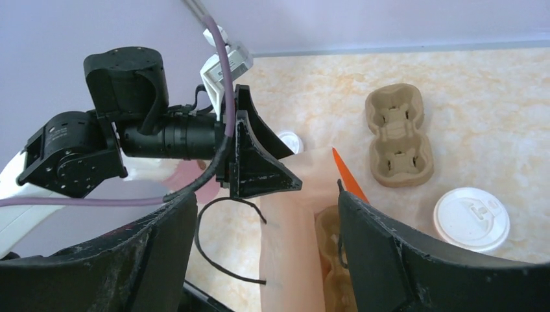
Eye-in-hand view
<question>On which side, left or right, of the fingers is the bag at (304, 274)?</question>
<answer>right</answer>
